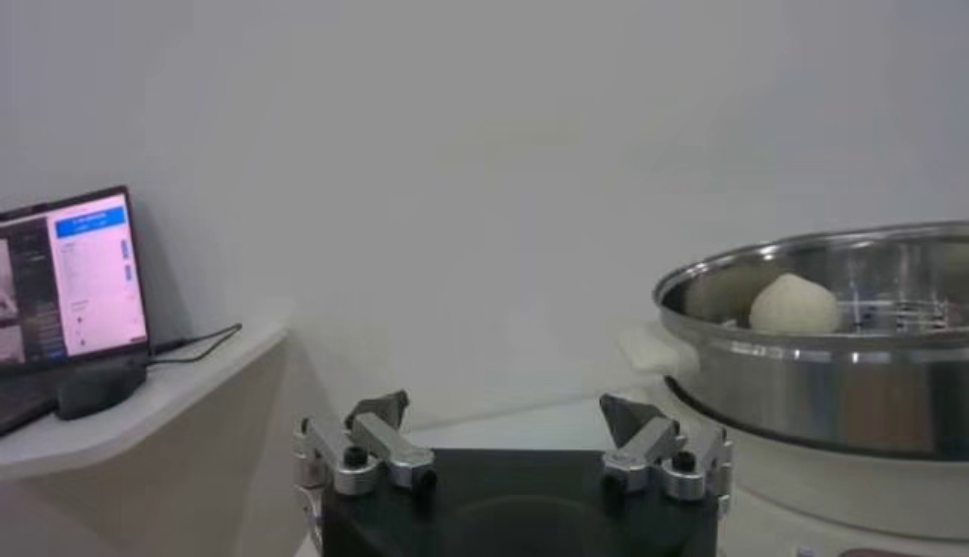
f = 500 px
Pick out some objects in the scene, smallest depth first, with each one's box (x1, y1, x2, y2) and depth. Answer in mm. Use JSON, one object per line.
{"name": "metal steamer pot", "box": [654, 221, 969, 460], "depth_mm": 271}
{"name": "white steamed bun", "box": [749, 274, 840, 335], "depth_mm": 451}
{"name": "black computer mouse", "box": [56, 360, 147, 421], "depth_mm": 527}
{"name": "black laptop", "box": [0, 186, 150, 434], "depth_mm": 730}

